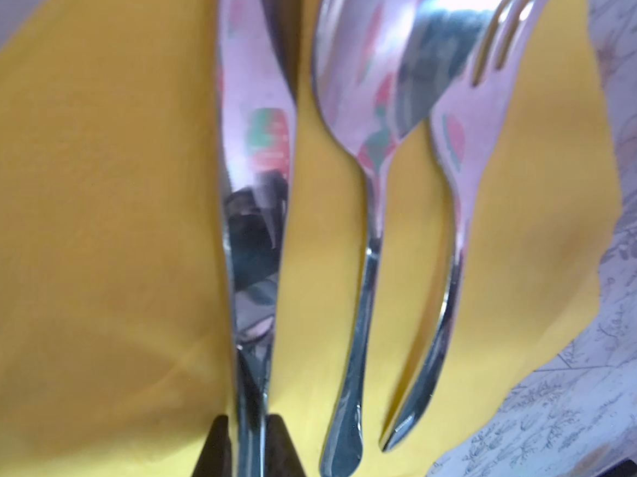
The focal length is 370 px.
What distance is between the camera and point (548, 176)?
0.11m

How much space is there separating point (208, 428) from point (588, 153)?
123 millimetres

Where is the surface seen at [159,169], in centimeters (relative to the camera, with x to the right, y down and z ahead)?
(-2.6, -1.1, 5.6)

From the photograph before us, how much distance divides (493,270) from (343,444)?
0.07 meters

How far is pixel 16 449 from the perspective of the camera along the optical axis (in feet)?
0.21

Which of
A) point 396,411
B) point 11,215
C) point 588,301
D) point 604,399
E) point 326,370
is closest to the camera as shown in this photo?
point 11,215

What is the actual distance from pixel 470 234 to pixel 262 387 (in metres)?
0.07

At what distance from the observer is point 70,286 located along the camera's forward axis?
57 millimetres

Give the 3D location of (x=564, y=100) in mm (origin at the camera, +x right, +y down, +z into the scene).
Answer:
(58, -32, 101)

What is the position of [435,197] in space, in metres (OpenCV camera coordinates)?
(0.026, -0.009, 0.094)

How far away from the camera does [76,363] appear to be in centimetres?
6.3

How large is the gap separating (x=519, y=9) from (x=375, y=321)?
0.07 metres

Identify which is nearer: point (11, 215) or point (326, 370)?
point (11, 215)

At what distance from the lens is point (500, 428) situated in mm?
206

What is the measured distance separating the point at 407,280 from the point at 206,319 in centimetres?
5.4

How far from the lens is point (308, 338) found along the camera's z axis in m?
0.10

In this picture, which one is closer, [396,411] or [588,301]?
[396,411]

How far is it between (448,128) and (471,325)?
0.07m

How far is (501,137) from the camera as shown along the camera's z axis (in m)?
0.10

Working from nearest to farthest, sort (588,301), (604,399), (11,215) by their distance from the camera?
1. (11,215)
2. (588,301)
3. (604,399)

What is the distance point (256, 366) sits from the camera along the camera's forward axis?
0.09m

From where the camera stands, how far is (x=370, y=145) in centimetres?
7.4

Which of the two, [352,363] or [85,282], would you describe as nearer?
[85,282]
